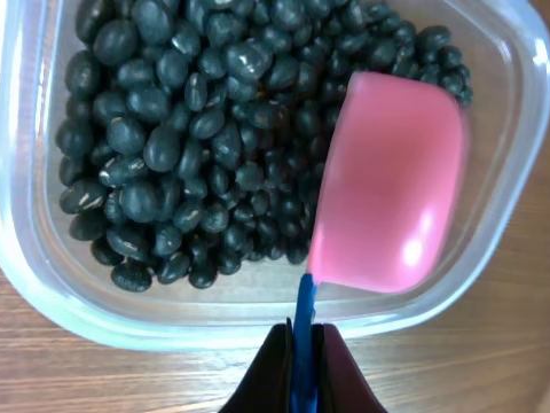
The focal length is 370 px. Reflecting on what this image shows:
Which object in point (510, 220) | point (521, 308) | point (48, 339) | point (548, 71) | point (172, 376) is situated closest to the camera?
point (48, 339)

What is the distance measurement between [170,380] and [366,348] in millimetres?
132

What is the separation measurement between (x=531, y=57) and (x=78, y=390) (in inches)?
12.02

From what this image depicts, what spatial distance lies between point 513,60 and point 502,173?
7.7 cm

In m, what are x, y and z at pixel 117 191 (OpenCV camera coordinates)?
(-0.037, -0.004, 0.092)

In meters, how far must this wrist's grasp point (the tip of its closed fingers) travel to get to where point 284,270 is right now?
0.11

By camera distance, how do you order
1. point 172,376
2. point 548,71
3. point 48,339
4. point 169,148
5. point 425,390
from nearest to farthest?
point 169,148, point 48,339, point 172,376, point 548,71, point 425,390

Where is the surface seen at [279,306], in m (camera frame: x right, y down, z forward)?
(0.003, 0.056, 0.208)

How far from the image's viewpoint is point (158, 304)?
177 mm

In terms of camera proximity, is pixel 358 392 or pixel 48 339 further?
pixel 48 339

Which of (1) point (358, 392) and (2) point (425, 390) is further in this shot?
(2) point (425, 390)

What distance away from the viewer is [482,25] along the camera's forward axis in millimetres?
192

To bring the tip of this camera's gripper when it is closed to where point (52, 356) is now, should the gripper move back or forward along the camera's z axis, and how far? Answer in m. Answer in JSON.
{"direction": "forward", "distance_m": 0.071}

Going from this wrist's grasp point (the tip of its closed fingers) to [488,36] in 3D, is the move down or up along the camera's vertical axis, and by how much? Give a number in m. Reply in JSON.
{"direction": "up", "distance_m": 0.130}

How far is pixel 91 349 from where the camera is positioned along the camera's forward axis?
6.79 inches

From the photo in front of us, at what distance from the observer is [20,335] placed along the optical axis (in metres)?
0.16

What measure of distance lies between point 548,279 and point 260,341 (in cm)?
30.2

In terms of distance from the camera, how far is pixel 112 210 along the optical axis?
91 mm

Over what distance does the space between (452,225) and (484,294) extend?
0.10 metres

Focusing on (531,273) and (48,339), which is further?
(531,273)

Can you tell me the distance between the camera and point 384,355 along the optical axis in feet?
0.88

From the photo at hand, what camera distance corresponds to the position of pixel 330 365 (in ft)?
0.23

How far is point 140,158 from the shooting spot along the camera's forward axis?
0.304ft

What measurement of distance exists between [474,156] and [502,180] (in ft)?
0.14

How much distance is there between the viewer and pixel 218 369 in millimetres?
207

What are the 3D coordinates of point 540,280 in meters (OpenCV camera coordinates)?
(0.252, 0.070, 0.332)

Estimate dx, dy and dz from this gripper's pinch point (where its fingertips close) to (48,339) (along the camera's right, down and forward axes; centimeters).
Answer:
(-10.2, 2.1, 6.8)
